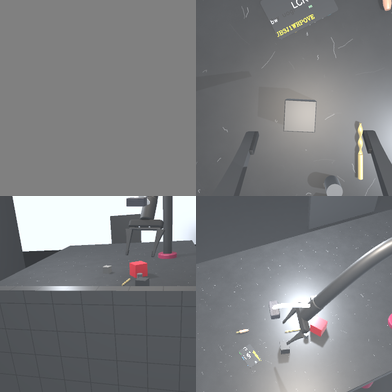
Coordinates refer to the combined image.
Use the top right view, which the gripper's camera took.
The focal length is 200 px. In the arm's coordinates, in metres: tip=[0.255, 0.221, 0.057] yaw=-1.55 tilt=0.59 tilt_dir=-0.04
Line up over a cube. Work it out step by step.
Cube: at (299, 115)
Going straight down, the gripper lands at: (307, 118)
Error right in the image ≈ -0.009 m
Error up in the image ≈ 0.003 m
Image right, in the arm's axes = (cos(yaw), sin(yaw)) = (cos(-1.55), sin(-1.55)) = (0.021, -1.000)
Image up, in the arm's axes = (-sin(yaw), cos(yaw)) = (1.000, 0.021)
Move = error right × image right + error up × image up = -0.009 × (0.021, -1.000) + 0.003 × (1.000, 0.021) = (0.003, 0.009) m
New position = tip + move = (0.255, 0.221) + (0.003, 0.009) = (0.258, 0.230) m
Distance to move = √(0.003² + 0.009²) = 0.009 m
Lined up before the move (within 0.02 m)? 0.009 < 0.02, so yes
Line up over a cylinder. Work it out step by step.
Cylinder: at (333, 186)
Going straight down, the gripper lands at: (307, 118)
Error right in the image ≈ 0.030 m
Error up in the image ≈ -0.085 m
Image right, in the arm's axes = (cos(yaw), sin(yaw)) = (cos(-1.55), sin(-1.55)) = (0.021, -1.000)
Image up, in the arm's axes = (-sin(yaw), cos(yaw)) = (1.000, 0.021)
Move = error right × image right + error up × image up = 0.030 × (0.021, -1.000) + (-0.085) × (1.000, 0.021) = (-0.084, -0.032) m
New position = tip + move = (0.255, 0.221) + (-0.084, -0.032) = (0.171, 0.189) m
Distance to move = √((-0.084)² + (-0.032)²) = 0.090 m
Lined up before the move (within 0.02 m)? 0.090 ≥ 0.02, so no
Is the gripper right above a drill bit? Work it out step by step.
Drill bit: at (360, 153)
Going straight down, the gripper lands at: (307, 118)
Error right in the image ≈ 0.070 m
Error up in the image ≈ -0.051 m
Image right, in the arm's axes = (cos(yaw), sin(yaw)) = (cos(-1.55), sin(-1.55)) = (0.021, -1.000)
Image up, in the arm's axes = (-sin(yaw), cos(yaw)) = (1.000, 0.021)
Move = error right × image right + error up × image up = 0.070 × (0.021, -1.000) + (-0.051) × (1.000, 0.021) = (-0.050, -0.071) m
New position = tip + move = (0.255, 0.221) + (-0.050, -0.071) = (0.205, 0.150) m
Distance to move = √((-0.050)² + (-0.071)²) = 0.087 m
Lined up (within 0.02 m)? 0.087 ≥ 0.02, so no
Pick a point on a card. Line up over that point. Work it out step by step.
Card: at (296, 14)
Going straight down, the gripper lands at: (307, 118)
Error right in the image ≈ -0.013 m
Error up in the image ≈ 0.129 m
Image right, in the arm's axes = (cos(yaw), sin(yaw)) = (cos(-1.55), sin(-1.55)) = (0.021, -1.000)
Image up, in the arm's axes = (-sin(yaw), cos(yaw)) = (1.000, 0.021)
Move = error right × image right + error up × image up = -0.013 × (0.021, -1.000) + 0.129 × (1.000, 0.021) = (0.129, 0.016) m
New position = tip + move = (0.255, 0.221) + (0.129, 0.016) = (0.384, 0.237) m
Distance to move = √(0.129² + 0.016²) = 0.130 m
Lined up before the move (within 0.02 m)? 0.130 ≥ 0.02, so no
